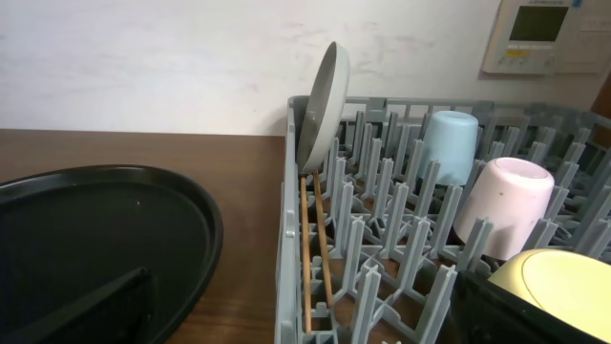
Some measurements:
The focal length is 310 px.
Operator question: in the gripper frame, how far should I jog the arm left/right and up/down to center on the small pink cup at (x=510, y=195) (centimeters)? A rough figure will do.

right: 19 cm, then down: 7 cm

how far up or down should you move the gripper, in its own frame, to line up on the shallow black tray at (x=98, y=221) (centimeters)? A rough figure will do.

down: 14 cm

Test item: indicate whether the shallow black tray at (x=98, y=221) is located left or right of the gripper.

left

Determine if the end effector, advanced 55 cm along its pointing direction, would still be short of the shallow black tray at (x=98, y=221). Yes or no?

no

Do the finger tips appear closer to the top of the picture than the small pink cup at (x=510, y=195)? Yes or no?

no

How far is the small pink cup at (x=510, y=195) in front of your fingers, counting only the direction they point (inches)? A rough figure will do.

about 7 in

